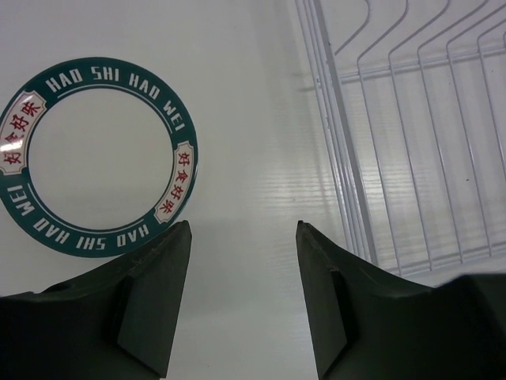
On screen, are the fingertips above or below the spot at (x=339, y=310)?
above
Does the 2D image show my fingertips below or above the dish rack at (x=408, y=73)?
below
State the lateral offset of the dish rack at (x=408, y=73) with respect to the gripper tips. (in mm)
163 to the right
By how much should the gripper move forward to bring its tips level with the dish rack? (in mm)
209
